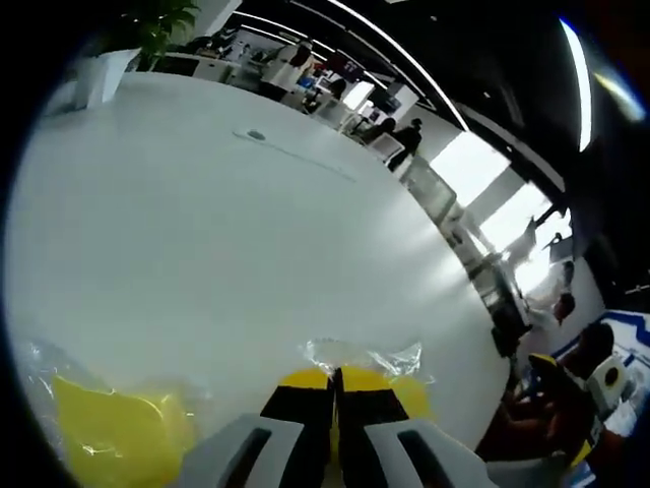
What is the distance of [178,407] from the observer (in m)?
0.074

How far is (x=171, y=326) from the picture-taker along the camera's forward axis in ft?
0.329

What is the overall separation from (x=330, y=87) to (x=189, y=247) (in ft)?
9.590

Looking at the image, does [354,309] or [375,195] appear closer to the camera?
[354,309]

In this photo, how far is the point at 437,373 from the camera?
223mm

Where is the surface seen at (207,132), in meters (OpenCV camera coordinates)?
(-0.207, -0.214, 0.251)

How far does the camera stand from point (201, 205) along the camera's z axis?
17.0 cm

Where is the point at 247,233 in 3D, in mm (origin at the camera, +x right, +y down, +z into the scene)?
(-83, -30, 187)

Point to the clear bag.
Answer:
(361, 356)

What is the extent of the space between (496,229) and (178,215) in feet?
15.770

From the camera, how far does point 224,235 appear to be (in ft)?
0.556

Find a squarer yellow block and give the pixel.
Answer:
[112,437]

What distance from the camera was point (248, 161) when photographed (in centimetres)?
26.5

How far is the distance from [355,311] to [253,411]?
0.136 meters

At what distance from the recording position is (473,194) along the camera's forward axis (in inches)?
151.81

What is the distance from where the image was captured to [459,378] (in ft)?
0.802

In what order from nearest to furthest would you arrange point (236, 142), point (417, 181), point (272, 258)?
point (272, 258), point (236, 142), point (417, 181)

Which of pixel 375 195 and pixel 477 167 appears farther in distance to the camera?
pixel 477 167

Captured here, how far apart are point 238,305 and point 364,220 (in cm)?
27.2
